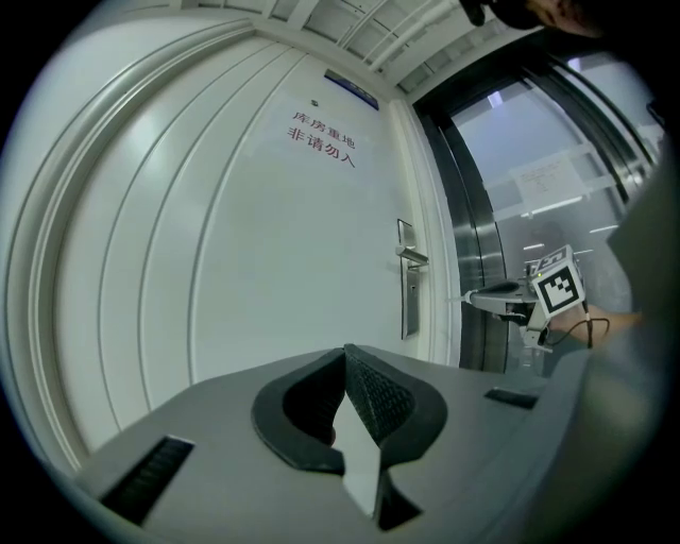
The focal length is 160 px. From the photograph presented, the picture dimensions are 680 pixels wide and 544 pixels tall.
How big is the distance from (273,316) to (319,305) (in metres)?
0.079

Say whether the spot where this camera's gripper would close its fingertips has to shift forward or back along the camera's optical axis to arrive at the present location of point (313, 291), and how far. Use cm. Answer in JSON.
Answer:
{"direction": "forward", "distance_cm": 16.1}

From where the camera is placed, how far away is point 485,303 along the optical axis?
22.9 centimetres

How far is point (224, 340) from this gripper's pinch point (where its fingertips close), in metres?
0.192

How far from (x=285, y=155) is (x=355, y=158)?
0.671 feet

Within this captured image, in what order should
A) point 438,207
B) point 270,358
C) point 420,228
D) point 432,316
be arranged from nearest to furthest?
point 270,358 → point 432,316 → point 420,228 → point 438,207

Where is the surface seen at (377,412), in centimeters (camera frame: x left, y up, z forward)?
(-1.9, -7.8, 7.0)

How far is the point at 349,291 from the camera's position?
0.313m

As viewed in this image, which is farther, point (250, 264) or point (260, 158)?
point (260, 158)

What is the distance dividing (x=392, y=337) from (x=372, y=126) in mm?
720

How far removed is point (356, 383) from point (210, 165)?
1.164 feet

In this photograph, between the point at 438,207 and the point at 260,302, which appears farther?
the point at 438,207

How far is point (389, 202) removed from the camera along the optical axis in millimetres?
440

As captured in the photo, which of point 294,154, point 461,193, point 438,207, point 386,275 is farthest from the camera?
point 461,193

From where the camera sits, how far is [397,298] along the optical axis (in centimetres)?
39.5

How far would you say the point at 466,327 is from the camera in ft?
1.794

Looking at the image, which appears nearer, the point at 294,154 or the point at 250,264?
the point at 250,264

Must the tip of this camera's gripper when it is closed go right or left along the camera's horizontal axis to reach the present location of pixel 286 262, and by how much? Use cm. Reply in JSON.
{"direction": "left", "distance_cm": 10.0}

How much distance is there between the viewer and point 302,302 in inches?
10.10

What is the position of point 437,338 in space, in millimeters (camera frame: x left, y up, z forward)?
(-280, -202, 414)

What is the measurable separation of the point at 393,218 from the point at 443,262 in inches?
8.84

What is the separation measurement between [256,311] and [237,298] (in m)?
0.034

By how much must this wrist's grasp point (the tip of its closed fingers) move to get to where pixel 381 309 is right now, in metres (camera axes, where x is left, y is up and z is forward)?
(-0.082, -0.037, 0.246)

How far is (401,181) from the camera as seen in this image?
19.83 inches

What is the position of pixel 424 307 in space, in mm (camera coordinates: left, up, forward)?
(-239, -109, 432)

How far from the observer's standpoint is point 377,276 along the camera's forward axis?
0.364m

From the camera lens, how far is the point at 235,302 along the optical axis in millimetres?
200
